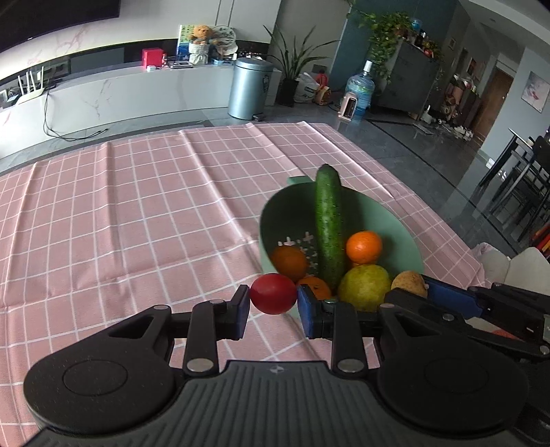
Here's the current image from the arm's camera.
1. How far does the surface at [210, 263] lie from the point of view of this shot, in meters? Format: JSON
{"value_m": 0.296}
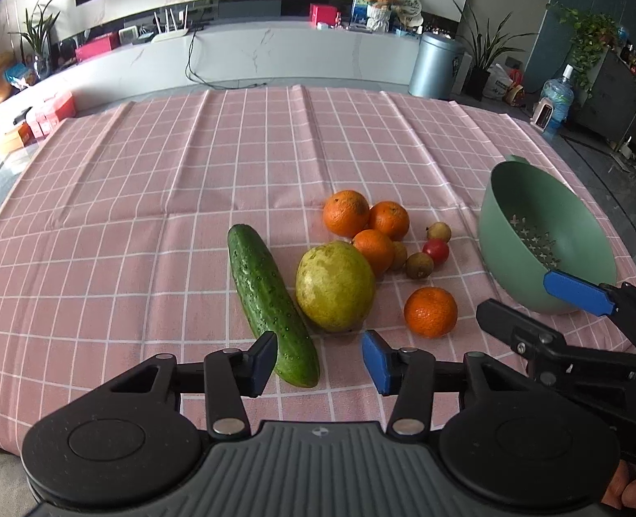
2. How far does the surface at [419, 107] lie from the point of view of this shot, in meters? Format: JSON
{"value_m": 0.523}
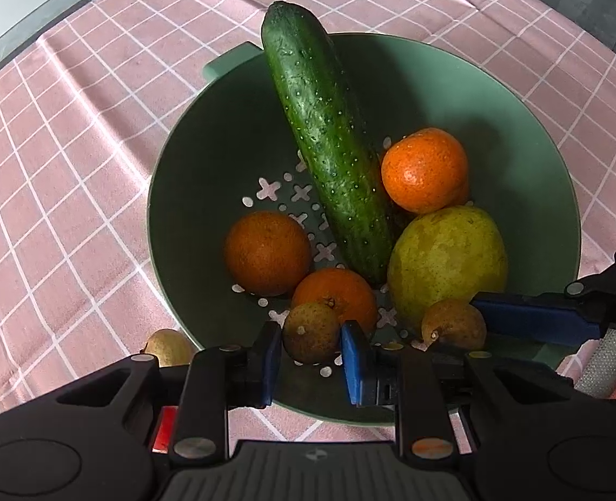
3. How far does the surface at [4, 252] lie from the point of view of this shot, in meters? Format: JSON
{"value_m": 0.244}
